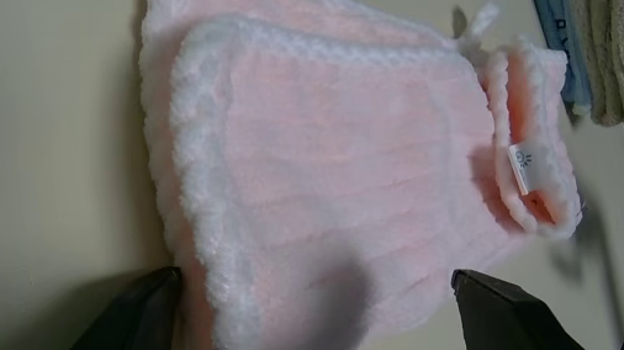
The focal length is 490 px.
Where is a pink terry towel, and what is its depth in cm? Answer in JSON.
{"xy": [332, 139], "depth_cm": 17.0}
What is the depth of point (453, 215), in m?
0.213
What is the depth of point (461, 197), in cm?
22.7
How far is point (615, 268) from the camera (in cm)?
52.9
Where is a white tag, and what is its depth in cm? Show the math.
Location: (525, 154)
Edge pixels: (521, 143), (536, 189)
Size in pixels = √((536 - 521)² + (189 - 143)²) = 48 px
Real size ≈ 2.4 cm
Depth = focal length × real size / size in pixels = 490 × 2.4 / 48 = 24.5 cm
